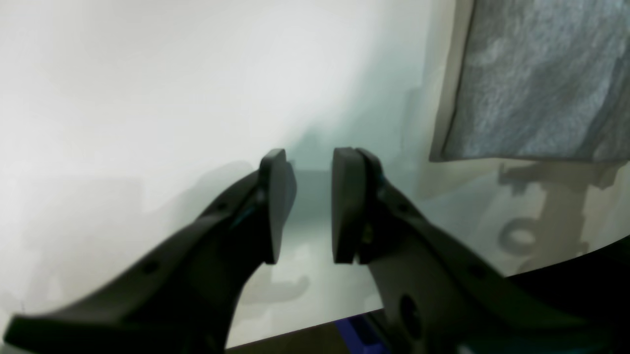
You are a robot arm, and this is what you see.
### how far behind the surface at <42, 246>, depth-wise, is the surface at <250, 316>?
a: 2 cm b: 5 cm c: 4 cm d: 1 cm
b

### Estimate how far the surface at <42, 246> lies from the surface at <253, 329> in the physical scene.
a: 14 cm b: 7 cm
a

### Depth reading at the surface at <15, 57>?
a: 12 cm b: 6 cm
a

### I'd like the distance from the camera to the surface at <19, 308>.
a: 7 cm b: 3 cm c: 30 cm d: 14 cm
d

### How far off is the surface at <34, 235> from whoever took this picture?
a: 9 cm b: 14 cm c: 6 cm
b

